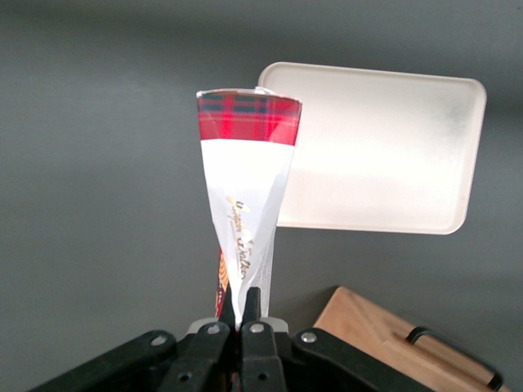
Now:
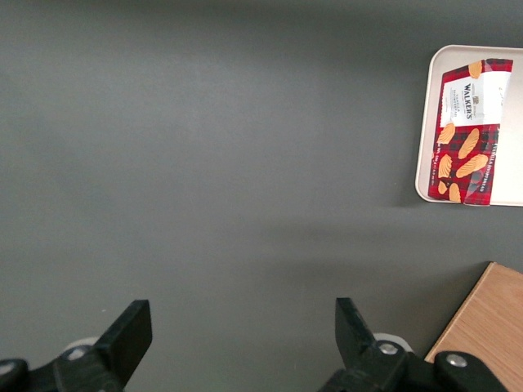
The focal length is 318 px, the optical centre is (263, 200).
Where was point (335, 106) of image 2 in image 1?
[162, 124]
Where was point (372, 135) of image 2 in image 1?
hidden
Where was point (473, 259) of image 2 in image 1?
[320, 284]
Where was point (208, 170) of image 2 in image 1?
[29, 190]
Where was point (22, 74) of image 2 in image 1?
out of view
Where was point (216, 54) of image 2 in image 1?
[26, 65]
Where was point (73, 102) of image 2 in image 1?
out of view
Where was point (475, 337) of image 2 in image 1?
hidden
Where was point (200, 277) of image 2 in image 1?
[30, 303]
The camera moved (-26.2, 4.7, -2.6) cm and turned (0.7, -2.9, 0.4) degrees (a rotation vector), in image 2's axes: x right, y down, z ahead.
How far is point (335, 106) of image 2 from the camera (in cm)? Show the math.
In image 1: (162, 124)
Lens distortion: small
Without the rotation = (162, 124) rotated by (-0.7, 2.9, -0.4) degrees = (179, 130)
Shift in x = 179 - 335 = -156 px
Pixels from centre = 179 - 263 = -84 px
Depth = (focal length * move right - pixels from centre * move ahead) / shift = (318 * (-26.2) - (-84) * (-2.6)) / (-156) = (-8331.6 - 218.4) / (-156) = -8550 / (-156) = 54.8 cm
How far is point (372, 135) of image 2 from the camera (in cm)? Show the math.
In image 1: hidden, so can't triangulate
Depth: about 55.4 cm
